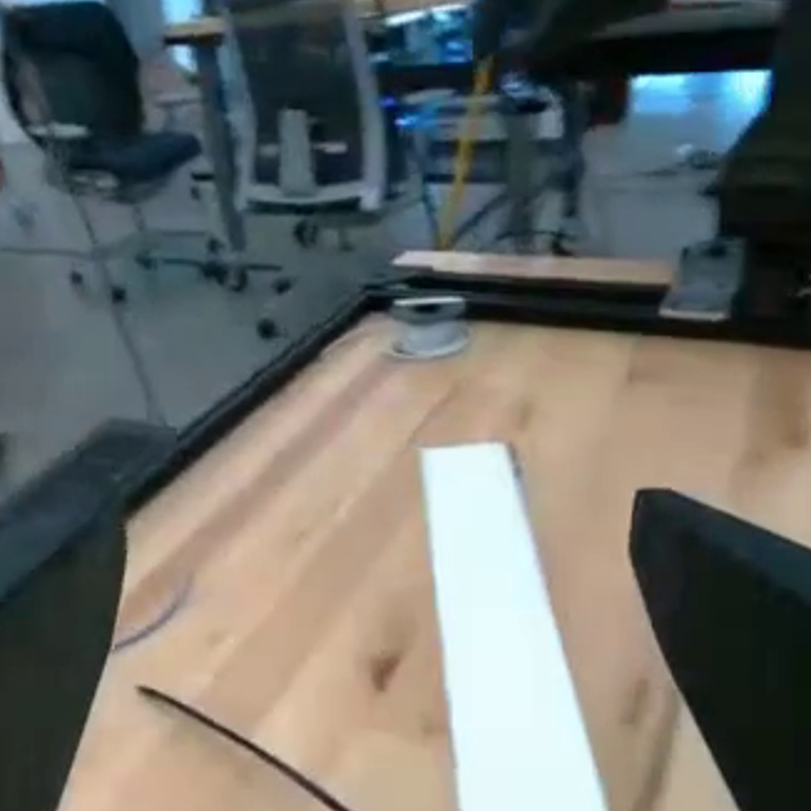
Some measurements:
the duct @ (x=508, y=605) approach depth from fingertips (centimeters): 22.7
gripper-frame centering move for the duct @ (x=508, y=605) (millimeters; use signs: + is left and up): [-78, -172]
